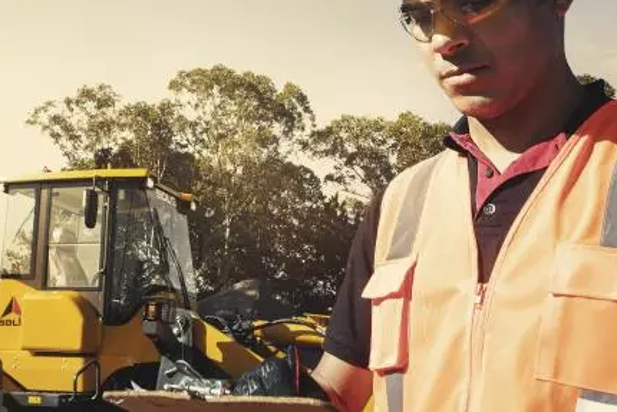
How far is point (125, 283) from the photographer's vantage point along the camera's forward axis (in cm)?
767

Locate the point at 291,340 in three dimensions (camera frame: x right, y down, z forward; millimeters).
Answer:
(-150, 1206, 8210)

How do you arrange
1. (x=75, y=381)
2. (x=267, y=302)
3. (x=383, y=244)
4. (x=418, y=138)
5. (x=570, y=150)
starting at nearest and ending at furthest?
1. (x=570, y=150)
2. (x=383, y=244)
3. (x=75, y=381)
4. (x=267, y=302)
5. (x=418, y=138)

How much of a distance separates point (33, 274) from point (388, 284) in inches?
257

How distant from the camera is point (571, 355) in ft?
4.68

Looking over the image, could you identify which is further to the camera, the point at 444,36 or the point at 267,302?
the point at 267,302

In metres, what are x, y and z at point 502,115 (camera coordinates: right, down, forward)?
(0.36, -0.17, 1.75)

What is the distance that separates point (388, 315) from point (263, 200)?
31079mm

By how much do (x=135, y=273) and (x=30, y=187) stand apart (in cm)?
122

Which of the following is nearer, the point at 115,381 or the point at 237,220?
the point at 115,381

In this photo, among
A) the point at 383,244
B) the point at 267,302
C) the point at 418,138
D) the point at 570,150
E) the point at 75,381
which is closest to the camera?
the point at 570,150

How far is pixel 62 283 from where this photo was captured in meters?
7.70

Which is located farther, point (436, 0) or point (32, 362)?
point (32, 362)

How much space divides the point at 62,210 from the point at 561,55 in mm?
6584

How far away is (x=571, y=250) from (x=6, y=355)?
22.8 feet

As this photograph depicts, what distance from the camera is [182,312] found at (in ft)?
25.2

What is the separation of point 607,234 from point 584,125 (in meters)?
0.26

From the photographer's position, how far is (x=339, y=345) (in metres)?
1.97

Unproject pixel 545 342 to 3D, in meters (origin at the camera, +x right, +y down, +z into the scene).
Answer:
(0.37, 0.21, 1.45)

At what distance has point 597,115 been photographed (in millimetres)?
1680

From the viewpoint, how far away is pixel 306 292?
3396cm

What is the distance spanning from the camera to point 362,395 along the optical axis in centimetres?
195

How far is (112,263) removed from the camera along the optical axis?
7.62 m
